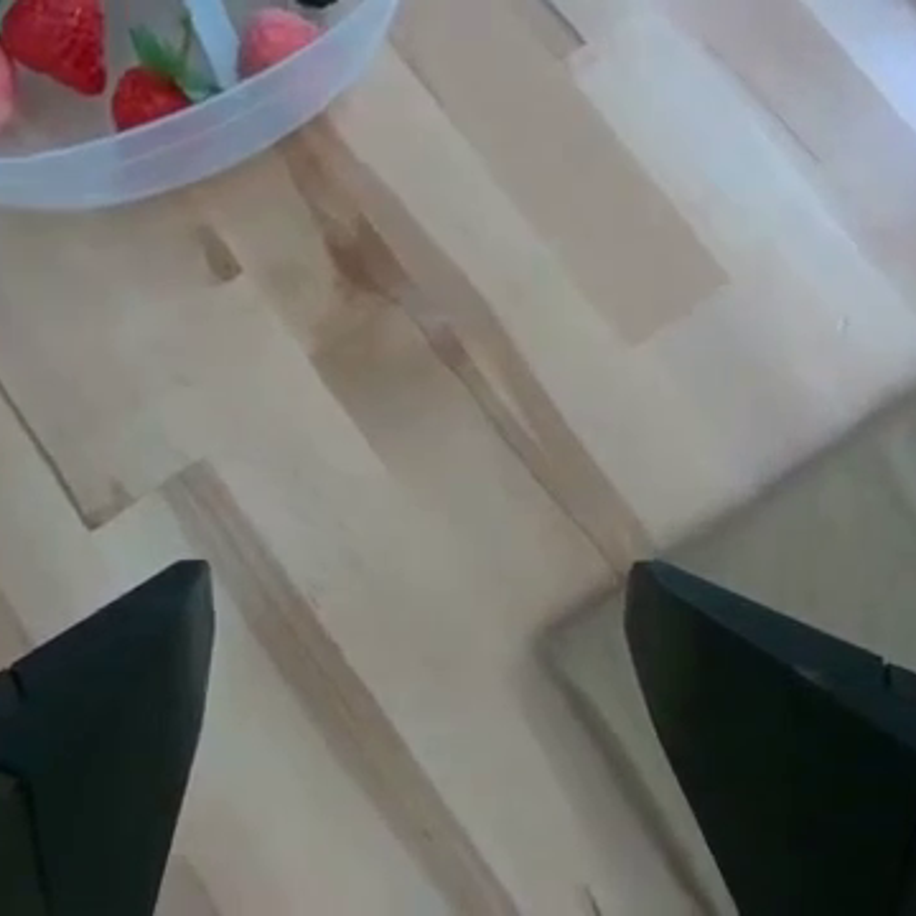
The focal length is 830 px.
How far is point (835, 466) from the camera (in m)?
0.263
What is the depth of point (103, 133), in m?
0.279
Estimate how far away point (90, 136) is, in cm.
27.9
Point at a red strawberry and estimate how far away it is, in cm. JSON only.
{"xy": [39, 41], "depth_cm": 25.6}
